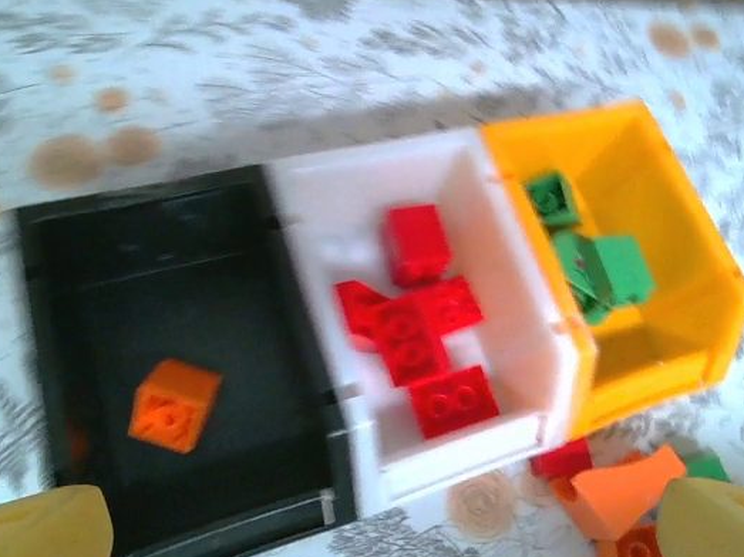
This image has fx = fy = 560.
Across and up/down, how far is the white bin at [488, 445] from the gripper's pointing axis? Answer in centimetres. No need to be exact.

6 right; 12 down

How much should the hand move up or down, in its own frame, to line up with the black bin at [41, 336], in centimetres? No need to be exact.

4 down

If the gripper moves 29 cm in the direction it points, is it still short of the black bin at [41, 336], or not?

no

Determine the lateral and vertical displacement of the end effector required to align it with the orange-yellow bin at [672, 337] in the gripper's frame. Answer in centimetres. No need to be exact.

19 right; 10 down

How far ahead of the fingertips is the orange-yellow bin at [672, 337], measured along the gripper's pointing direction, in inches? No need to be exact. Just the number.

10

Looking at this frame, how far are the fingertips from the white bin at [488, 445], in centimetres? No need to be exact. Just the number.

21

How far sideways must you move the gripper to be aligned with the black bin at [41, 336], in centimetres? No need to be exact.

14 left

